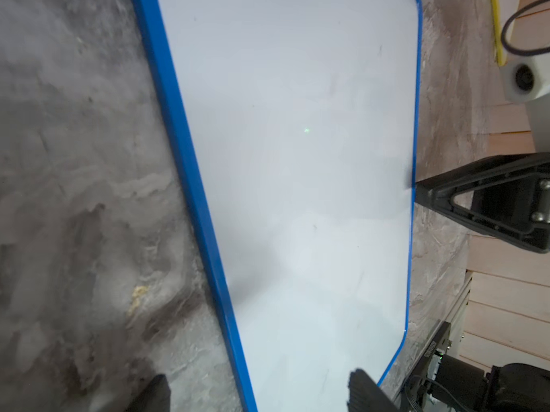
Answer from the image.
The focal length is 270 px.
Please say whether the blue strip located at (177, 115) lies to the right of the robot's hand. no
